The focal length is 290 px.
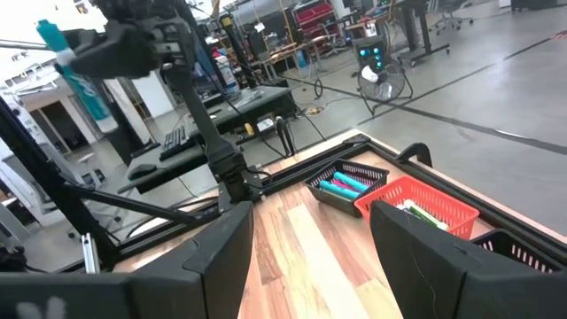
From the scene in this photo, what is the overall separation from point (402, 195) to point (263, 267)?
11.14 inches

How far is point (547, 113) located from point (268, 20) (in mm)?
3535

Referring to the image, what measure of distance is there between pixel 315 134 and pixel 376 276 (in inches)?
119.37

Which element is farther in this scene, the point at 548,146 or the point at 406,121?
the point at 406,121

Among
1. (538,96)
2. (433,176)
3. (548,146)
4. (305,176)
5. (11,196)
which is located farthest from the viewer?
(11,196)

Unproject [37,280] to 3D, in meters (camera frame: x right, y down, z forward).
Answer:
(-0.031, 0.015, 0.036)

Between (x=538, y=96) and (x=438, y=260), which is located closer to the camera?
(x=438, y=260)

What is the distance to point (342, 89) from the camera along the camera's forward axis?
4.487 m

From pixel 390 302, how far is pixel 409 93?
11.732 feet

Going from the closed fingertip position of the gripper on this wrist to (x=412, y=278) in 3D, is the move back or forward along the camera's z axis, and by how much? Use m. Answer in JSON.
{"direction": "back", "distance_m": 0.031}

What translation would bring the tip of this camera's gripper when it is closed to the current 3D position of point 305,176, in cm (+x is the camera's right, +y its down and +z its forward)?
(4.5, 2.4, 65.1)

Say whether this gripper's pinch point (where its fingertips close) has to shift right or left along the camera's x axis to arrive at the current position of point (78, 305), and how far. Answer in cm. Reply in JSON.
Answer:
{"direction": "left", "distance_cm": 3.7}

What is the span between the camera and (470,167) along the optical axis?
1896 millimetres

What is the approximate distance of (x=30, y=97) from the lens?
151.82 inches

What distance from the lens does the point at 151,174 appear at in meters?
1.084

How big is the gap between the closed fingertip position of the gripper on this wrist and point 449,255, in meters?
0.052

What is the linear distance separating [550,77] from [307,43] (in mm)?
3019

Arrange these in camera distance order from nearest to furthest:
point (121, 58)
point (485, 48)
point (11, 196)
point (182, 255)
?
point (182, 255) → point (121, 58) → point (11, 196) → point (485, 48)

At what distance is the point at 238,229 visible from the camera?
8.3 centimetres

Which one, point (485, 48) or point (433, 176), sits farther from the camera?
point (485, 48)

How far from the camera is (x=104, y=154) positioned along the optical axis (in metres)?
4.377

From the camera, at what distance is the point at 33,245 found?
3410 mm

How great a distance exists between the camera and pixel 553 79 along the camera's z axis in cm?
252.8

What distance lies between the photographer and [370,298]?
0.391m

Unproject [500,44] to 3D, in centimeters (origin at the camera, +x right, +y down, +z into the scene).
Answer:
(292.1, -157.0, 384.5)

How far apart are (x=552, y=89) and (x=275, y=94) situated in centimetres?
258.4

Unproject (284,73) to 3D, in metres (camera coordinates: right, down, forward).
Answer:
(0.010, -1.420, 4.653)
